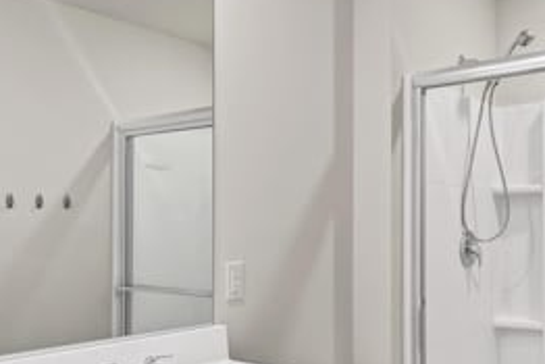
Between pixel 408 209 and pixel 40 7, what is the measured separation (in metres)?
1.42

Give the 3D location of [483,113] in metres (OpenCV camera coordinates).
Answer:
(0.93, -0.30, 2.82)

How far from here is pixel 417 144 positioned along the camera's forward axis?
2.44 metres

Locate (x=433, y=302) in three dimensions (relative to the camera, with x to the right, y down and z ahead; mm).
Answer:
(626, 468, 2456)

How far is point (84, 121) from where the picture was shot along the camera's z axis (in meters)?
1.67

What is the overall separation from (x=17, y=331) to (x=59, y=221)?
275mm

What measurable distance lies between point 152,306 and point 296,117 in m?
0.82

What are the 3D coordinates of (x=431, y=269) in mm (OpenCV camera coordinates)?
(616, 338, 2456)

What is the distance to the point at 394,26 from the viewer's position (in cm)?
243

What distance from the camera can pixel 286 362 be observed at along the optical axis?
2.12 meters

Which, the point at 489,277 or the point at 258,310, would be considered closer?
the point at 258,310

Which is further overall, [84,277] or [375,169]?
[375,169]

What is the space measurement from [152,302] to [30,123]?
563 millimetres

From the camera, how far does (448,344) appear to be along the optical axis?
253 centimetres

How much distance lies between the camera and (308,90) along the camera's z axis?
2.28 m

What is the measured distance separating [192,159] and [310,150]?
0.53m

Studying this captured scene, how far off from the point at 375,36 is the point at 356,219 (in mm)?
688

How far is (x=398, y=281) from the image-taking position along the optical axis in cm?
240

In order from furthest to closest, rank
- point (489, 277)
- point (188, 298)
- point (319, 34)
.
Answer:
point (489, 277) > point (319, 34) > point (188, 298)

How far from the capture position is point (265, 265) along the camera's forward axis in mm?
2070

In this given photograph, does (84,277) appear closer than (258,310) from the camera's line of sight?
Yes

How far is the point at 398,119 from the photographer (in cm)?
245

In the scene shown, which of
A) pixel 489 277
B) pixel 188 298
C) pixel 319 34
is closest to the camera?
pixel 188 298
